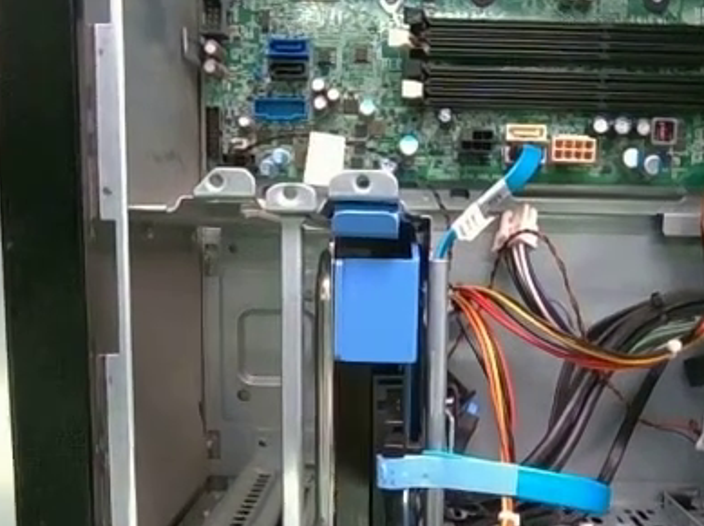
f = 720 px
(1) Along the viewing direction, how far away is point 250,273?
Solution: 0.353 m.
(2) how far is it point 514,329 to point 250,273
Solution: 0.134 m.
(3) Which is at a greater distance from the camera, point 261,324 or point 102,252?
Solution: Point 261,324.
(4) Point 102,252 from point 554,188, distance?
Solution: 0.221 m.
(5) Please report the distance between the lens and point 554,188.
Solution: 0.335 m.
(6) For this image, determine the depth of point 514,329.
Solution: 0.286 m.
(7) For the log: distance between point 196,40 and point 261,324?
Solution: 0.132 m.
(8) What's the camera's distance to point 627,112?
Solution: 0.321 m.
